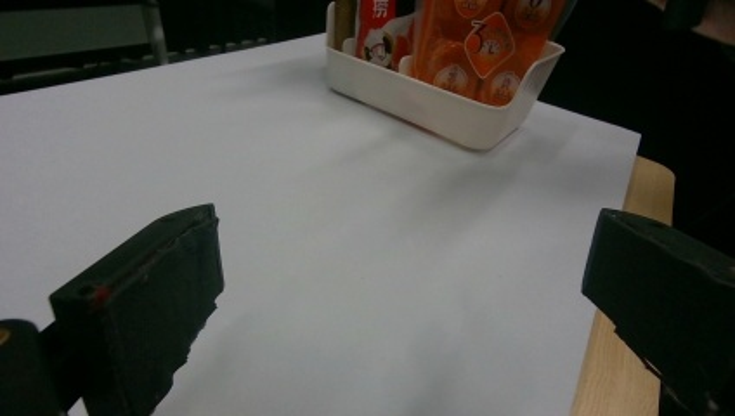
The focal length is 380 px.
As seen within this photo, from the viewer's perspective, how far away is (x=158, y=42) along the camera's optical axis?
1604mm

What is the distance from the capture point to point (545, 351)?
0.206 m

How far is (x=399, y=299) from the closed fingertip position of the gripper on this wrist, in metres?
0.117

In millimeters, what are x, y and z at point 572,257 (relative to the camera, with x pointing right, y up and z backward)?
(149, -35, -271)

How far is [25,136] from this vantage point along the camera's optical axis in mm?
298

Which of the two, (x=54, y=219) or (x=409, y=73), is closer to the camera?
(x=54, y=219)

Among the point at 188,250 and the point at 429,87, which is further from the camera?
the point at 429,87

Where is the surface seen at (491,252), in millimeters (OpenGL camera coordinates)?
(87, -31, -264)

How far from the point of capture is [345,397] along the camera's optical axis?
0.172 m

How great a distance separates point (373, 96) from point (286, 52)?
0.698ft

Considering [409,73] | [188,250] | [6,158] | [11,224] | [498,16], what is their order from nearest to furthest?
[188,250] → [11,224] → [6,158] → [498,16] → [409,73]

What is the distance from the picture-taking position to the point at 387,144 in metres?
0.367

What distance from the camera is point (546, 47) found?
0.396 m

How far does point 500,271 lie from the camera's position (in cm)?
25.1

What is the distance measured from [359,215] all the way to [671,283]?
219mm

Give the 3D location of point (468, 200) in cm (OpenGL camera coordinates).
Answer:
(8.4, 0.7, -31.2)

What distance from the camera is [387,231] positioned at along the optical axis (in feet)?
0.875

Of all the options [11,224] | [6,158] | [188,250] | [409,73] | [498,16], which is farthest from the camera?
[409,73]

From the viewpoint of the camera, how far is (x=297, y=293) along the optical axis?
21.4 centimetres

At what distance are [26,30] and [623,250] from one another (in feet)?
6.068

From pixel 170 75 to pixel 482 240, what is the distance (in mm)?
388

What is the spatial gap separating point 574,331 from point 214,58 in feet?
1.641

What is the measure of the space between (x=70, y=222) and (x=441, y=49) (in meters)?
0.333

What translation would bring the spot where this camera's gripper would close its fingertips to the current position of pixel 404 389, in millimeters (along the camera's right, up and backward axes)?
(8, -79, -65)

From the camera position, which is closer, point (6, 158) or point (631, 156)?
point (6, 158)

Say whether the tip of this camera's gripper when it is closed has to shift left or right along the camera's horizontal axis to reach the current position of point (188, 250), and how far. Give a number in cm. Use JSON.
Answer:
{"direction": "left", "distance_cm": 4.6}

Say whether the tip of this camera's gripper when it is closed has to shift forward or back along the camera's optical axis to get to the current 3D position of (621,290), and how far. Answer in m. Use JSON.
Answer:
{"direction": "back", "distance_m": 0.036}
